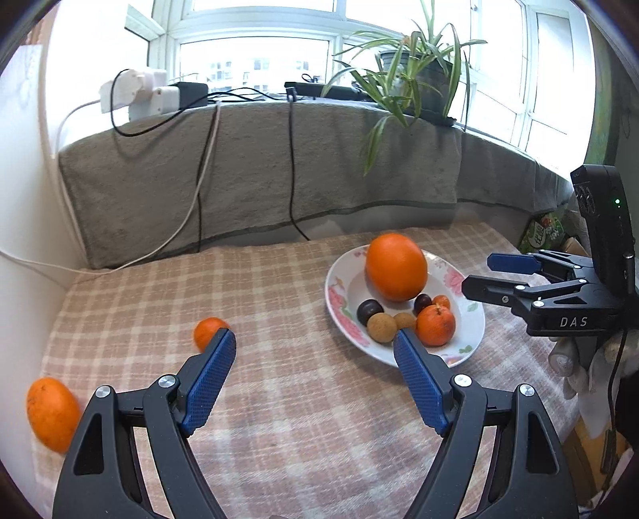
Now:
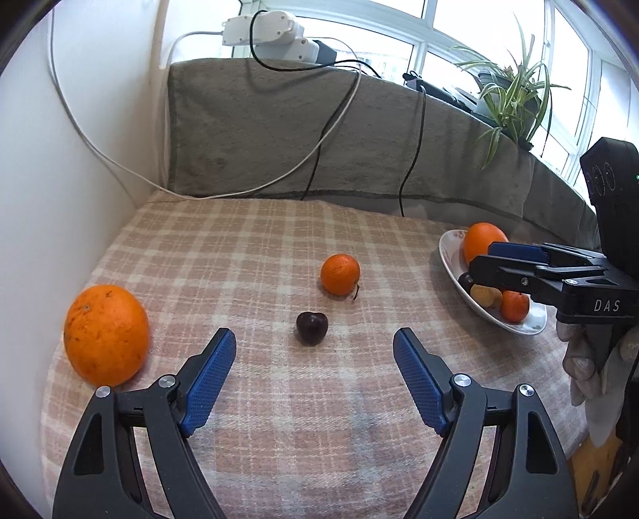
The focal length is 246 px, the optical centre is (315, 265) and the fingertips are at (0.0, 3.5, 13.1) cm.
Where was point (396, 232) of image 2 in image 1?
[293, 265]
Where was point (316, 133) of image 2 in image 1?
[191, 184]
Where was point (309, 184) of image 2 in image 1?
[200, 234]
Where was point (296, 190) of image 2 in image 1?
[194, 241]
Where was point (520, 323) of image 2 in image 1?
[445, 347]
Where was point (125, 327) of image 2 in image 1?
[57, 411]
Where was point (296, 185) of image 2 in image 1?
[191, 236]
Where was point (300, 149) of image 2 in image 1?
[183, 203]
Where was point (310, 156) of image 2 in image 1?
[193, 207]
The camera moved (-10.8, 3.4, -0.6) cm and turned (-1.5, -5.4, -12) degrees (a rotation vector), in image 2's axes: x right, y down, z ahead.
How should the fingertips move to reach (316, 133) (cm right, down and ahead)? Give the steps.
In image 1: (191, 184)
Lens distortion: too large to triangulate
Depth ≈ 29.4 cm
Right of the camera ≈ 0.1 cm
Down from the camera ≈ -17.5 cm
From the fingertips = (right, down, depth) - fingertips = (0.1, -17.5, 29.4) - (0.0, 3.5, 13.1) = (0.1, -21.0, 16.3) cm
Would closing now pinch that exact spot? no
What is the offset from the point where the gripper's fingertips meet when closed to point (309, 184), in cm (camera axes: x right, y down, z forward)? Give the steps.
In image 1: (200, 234)
Lens distortion: too large to triangulate
Depth ≈ 33.2 cm
Right of the camera ≈ -0.8 cm
Down from the camera ≈ -11.4 cm
From the fingertips = (right, down, depth) - fingertips = (-0.8, -11.4, 33.2) - (0.0, 3.5, 13.1) = (-0.8, -14.9, 20.1) cm
Would closing now pinch that exact spot? no
